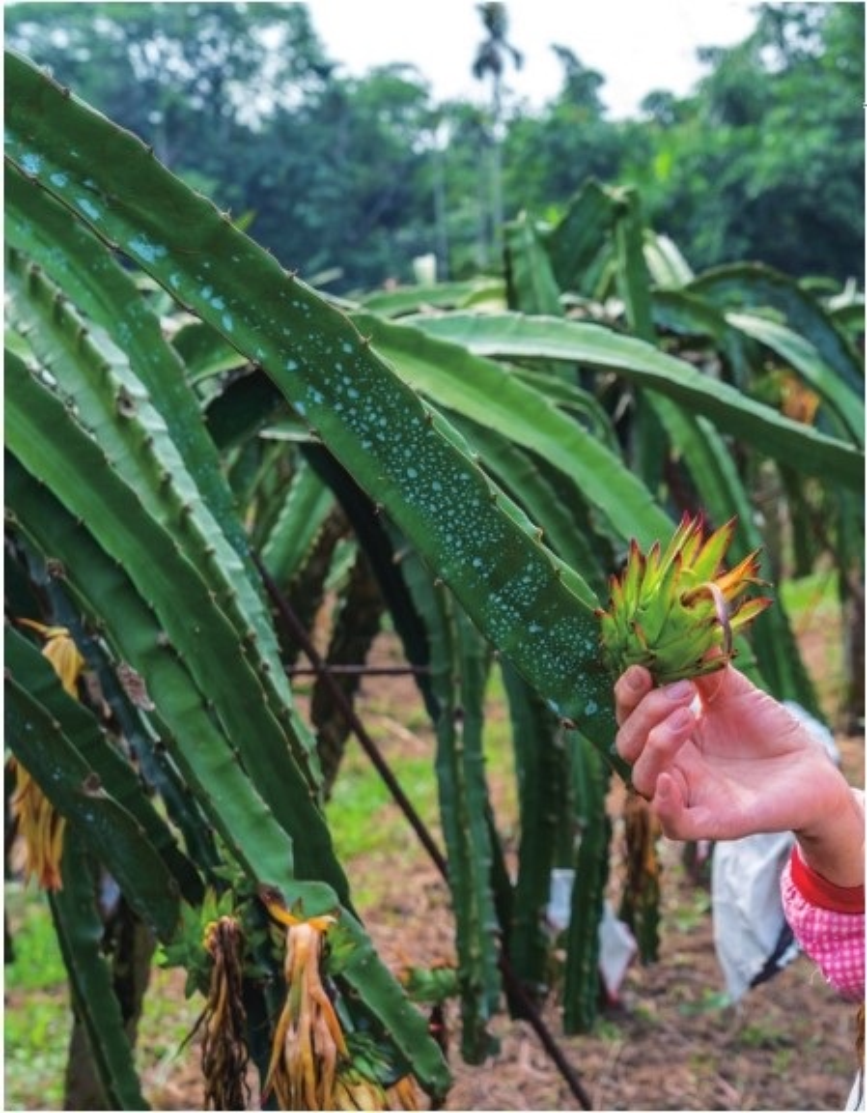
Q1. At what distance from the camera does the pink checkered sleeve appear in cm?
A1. Approx. 103.7 cm.

